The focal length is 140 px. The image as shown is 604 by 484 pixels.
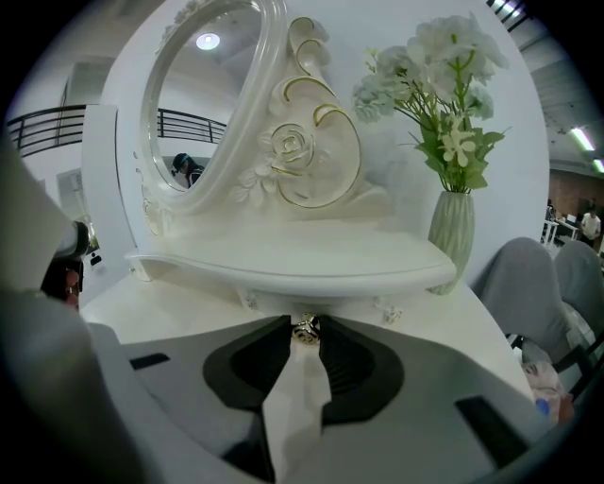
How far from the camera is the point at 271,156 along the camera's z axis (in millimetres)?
176

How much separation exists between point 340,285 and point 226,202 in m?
0.244

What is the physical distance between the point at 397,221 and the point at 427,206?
0.042 m

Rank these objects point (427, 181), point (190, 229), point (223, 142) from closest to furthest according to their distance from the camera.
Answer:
1. point (427, 181)
2. point (223, 142)
3. point (190, 229)

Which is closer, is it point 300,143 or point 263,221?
point 300,143

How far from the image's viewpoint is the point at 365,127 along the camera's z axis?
13.5cm

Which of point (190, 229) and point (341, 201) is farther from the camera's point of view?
point (190, 229)

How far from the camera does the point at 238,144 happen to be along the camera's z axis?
0.570 feet

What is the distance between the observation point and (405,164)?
0.446 ft

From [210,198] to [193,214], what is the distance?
74 millimetres

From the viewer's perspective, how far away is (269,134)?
16.5cm

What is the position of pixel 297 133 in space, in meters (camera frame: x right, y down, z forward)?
(-0.008, -0.134, 0.148)

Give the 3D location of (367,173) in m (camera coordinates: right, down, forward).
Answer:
(0.077, -0.086, 0.156)

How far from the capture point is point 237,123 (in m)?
0.161

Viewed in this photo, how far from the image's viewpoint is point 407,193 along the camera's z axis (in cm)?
15.2

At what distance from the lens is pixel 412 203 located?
6.03 inches

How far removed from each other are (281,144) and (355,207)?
0.124m
